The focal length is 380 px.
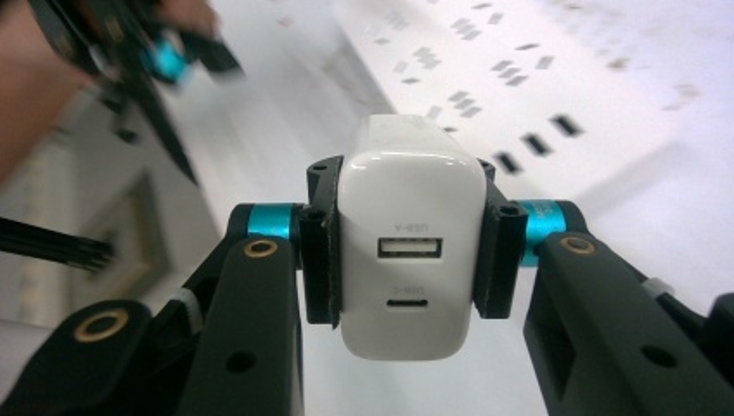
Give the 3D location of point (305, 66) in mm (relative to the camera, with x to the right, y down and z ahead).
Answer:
(-50, -115, 307)

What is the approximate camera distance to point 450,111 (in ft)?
0.617

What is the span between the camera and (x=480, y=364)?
167mm

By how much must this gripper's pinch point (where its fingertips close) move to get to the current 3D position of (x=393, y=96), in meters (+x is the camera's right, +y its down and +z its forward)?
(0.006, -0.069, 0.098)

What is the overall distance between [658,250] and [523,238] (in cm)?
10.9

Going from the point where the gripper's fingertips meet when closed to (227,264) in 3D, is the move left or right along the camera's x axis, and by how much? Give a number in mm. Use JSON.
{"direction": "left", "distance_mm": 34}

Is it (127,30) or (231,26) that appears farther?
(231,26)

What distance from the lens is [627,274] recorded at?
0.066m

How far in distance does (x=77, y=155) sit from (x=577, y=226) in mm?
2852

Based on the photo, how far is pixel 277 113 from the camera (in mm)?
302

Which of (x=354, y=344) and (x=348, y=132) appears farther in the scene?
(x=348, y=132)

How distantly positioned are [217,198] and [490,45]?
224 mm

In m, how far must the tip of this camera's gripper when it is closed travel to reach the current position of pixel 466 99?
0.103

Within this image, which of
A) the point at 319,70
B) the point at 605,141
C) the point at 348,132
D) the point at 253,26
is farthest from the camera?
the point at 253,26

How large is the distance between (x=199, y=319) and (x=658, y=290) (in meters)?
0.087

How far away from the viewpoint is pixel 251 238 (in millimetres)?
78

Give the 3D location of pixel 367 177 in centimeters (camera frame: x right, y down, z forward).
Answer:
(0.0, -0.6, 8.1)

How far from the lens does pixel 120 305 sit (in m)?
0.061

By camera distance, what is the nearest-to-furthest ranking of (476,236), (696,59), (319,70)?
(476,236) < (696,59) < (319,70)

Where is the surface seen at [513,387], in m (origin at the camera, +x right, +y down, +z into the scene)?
(0.062, 0.076, 0.157)

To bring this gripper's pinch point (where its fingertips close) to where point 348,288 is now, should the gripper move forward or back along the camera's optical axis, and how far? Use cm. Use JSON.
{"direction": "back", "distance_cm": 2.1}

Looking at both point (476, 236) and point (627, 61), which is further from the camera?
point (627, 61)

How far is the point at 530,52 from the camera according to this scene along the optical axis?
0.586ft

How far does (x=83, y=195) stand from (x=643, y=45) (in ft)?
8.160

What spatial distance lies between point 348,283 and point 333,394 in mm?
129

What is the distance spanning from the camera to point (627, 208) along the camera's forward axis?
0.162 meters

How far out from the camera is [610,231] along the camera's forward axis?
6.36 inches
